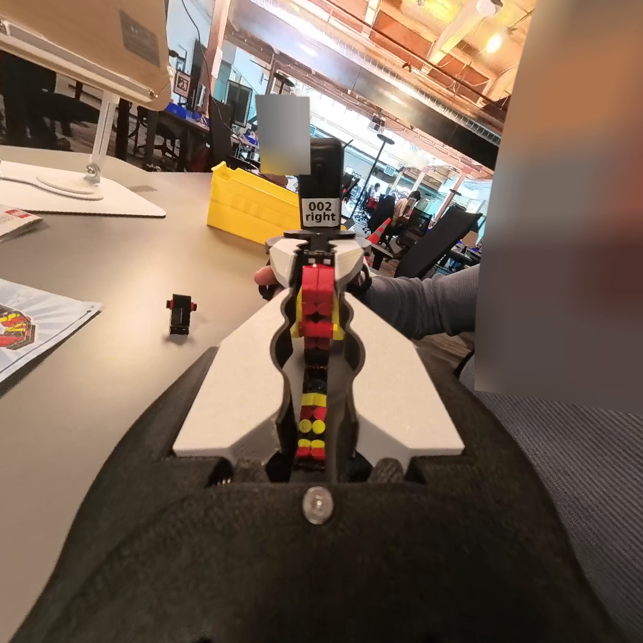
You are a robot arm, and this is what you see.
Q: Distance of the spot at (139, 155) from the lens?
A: 3572 millimetres
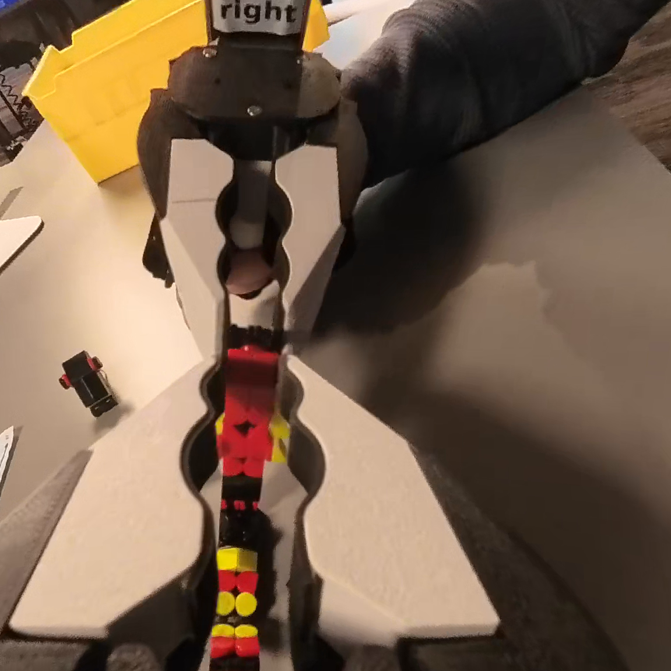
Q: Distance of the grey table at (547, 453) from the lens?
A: 189 millimetres
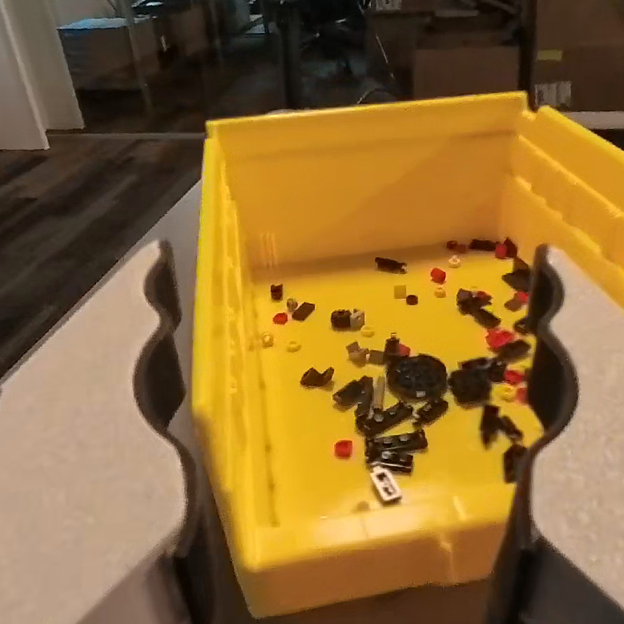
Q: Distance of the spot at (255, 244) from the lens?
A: 448 millimetres
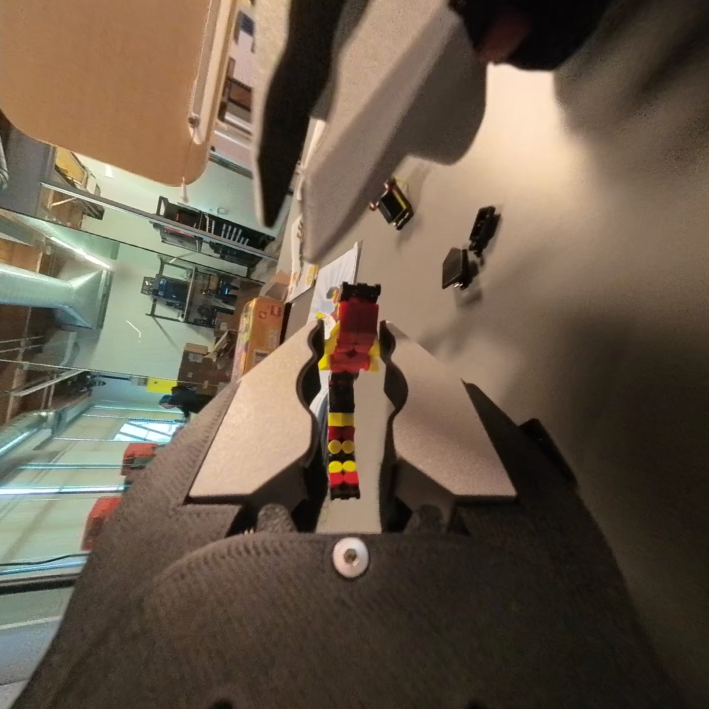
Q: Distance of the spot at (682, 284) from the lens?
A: 84 millimetres
